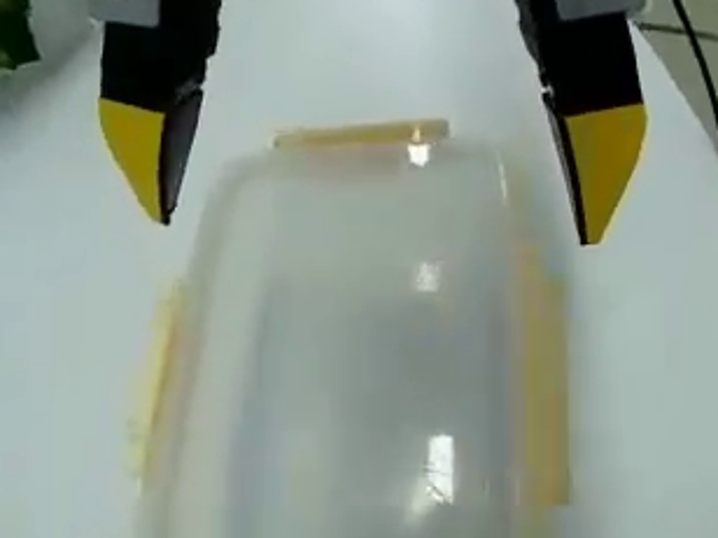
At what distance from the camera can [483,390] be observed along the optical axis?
0.616 ft

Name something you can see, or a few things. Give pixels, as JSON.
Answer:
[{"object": "clear plastic container", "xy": [336, 415]}, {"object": "black cable", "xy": [679, 8]}]

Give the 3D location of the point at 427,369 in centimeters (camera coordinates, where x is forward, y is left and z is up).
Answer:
(19.7, -2.8, -4.0)

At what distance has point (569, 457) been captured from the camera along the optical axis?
0.167 m

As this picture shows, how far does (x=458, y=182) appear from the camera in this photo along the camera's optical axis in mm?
243

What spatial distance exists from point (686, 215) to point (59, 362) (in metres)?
0.346

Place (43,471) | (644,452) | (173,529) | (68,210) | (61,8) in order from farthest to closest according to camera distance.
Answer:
1. (61,8)
2. (68,210)
3. (43,471)
4. (173,529)
5. (644,452)

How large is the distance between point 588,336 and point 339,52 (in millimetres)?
250

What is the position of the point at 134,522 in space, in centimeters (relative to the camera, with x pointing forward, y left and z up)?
(18.5, 10.3, -11.1)

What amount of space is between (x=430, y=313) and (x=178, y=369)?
12.0 cm

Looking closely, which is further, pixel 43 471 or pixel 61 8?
pixel 61 8

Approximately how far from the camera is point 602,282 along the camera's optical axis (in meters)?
0.201

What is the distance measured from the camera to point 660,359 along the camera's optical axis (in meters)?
0.178

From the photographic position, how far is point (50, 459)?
8.31 inches

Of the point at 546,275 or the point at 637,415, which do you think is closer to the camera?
the point at 637,415

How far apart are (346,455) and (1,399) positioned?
0.224 m

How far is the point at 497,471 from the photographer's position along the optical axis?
0.170 meters

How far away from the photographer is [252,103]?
1.029 ft
